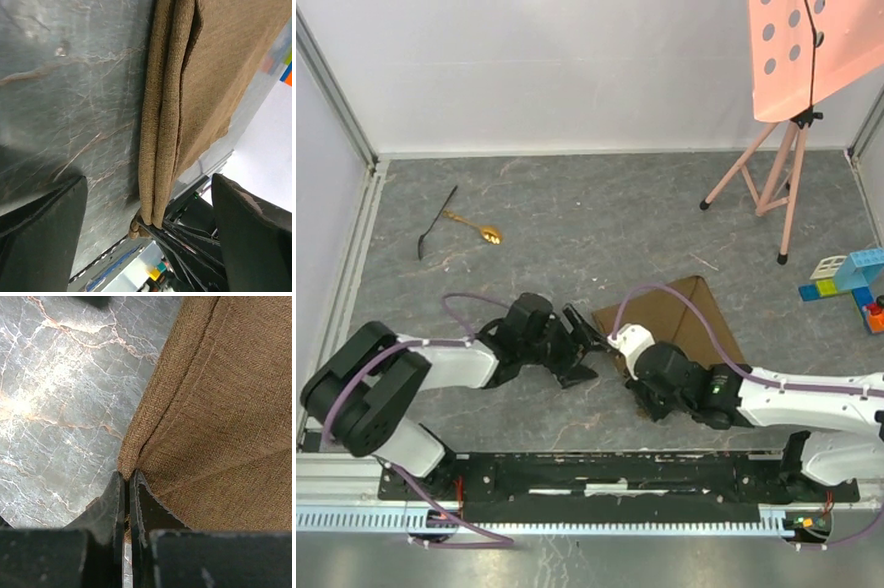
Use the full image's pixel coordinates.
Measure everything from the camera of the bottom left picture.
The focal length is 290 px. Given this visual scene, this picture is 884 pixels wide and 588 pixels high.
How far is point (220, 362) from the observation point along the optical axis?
149 mm

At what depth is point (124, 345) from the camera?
0.16 meters

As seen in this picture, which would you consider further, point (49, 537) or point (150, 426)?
point (150, 426)

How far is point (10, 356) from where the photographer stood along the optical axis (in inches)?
6.33

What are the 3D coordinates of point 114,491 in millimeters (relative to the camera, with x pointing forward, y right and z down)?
(111, -12, 19)

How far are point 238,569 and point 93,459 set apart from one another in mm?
145

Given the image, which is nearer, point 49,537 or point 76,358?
point 49,537

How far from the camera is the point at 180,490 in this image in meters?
0.16

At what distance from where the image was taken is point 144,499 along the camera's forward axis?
103 mm

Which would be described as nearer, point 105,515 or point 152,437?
point 105,515

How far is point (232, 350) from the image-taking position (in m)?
0.15

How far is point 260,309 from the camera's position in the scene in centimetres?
14.6

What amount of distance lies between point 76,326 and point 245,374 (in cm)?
9.5

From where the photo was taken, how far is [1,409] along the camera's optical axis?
0.17 m

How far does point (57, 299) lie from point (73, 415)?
2.52 inches

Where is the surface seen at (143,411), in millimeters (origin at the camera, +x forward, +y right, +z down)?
(147, -2, -15)

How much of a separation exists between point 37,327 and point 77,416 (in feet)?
0.18

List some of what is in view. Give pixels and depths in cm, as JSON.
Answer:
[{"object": "cloth", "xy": [282, 418], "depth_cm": 15.3}]
